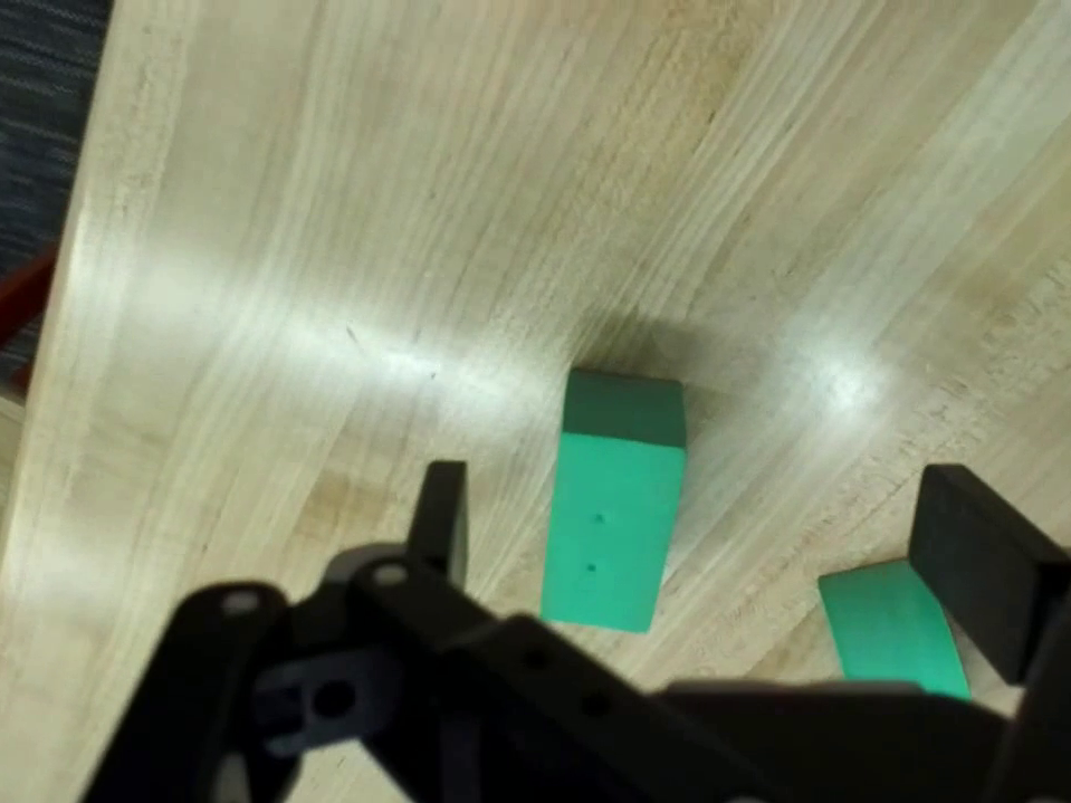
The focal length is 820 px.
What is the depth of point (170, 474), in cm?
30.5
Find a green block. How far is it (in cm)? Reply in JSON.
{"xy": [624, 422], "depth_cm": 24.4}
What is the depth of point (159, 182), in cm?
24.8
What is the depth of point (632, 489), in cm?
24.4
